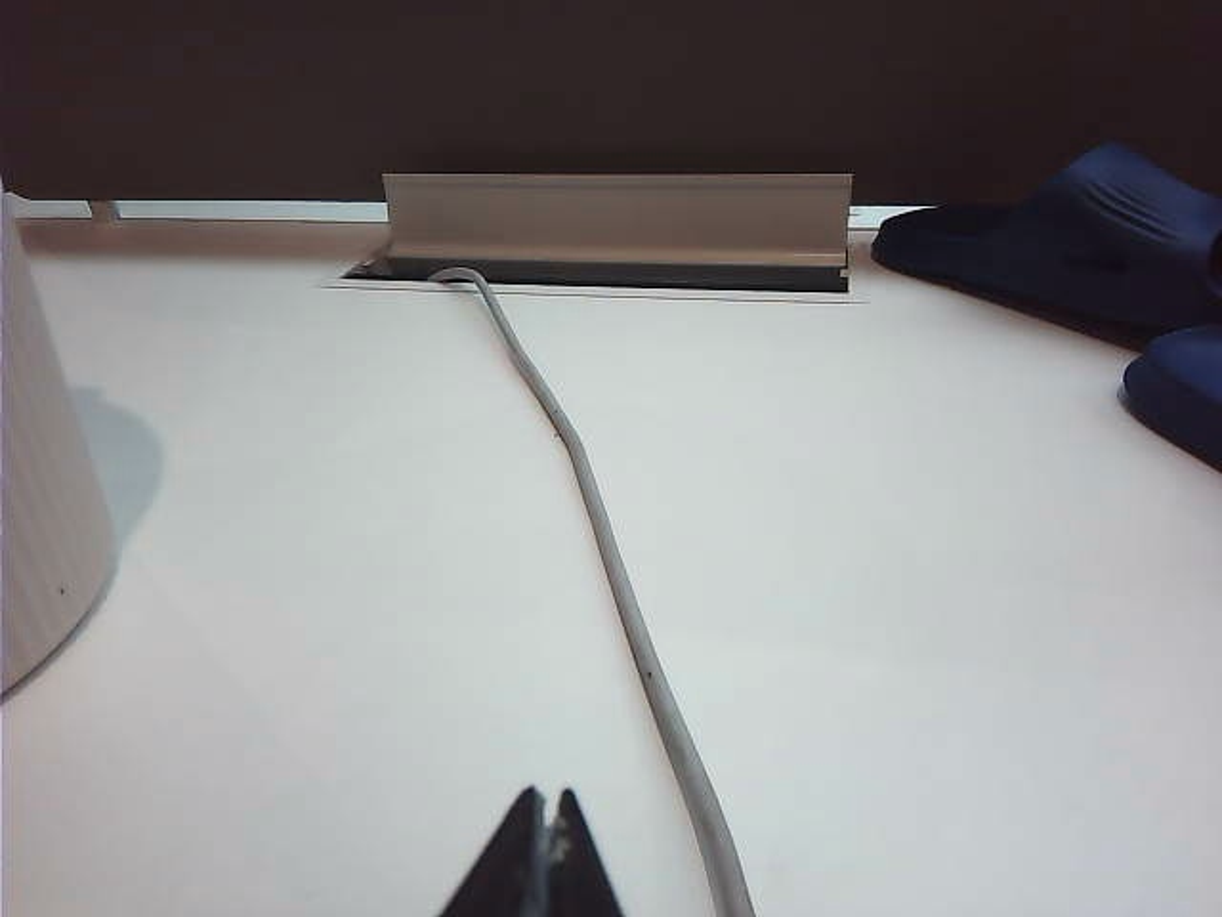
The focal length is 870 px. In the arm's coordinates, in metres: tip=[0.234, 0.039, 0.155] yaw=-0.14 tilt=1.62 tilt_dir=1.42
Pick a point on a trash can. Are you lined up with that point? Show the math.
Trash can: at (39, 518)
Spot straight below the gripper: below the image
Gap right in the image ≈ -0.203 m
Gap up in the image ≈ 0.184 m
Image right, in the arm's axes = (cos(yaw), sin(yaw)) = (cos(-0.14), sin(-0.14)) = (0.990, -0.140)
Image up, in the arm's axes = (-sin(yaw), cos(yaw)) = (0.140, 0.990)
Move = gap right × image right + gap up × image up = -0.203 × (0.990, -0.140) + 0.184 × (0.140, 0.990) = (-0.175, 0.211) m
Goal = tip + move = (0.234, 0.039) + (-0.175, 0.211) = (0.059, 0.250) m
Distance to move = √((-0.175)² + 0.211²) = 0.274 m
Lined up (within 0.02 m)? 0.274 ≥ 0.02, so no
